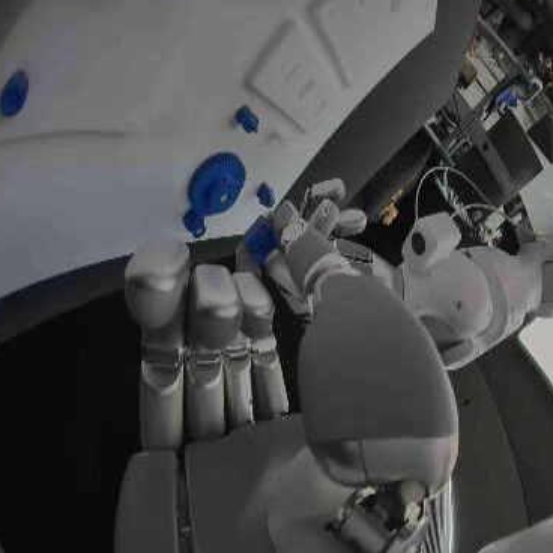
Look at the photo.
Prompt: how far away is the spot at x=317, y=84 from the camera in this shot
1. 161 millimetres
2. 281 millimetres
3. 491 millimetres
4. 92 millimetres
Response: 1

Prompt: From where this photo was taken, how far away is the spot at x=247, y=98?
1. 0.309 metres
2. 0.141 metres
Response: 2

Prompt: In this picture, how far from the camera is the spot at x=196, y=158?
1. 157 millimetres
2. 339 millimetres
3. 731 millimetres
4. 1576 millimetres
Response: 1

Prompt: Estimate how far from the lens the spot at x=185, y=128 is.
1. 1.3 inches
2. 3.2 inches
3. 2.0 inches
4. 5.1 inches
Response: 4

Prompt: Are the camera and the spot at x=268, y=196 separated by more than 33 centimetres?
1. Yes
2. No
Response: 2

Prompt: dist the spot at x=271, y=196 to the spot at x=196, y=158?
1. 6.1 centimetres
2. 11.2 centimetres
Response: 2

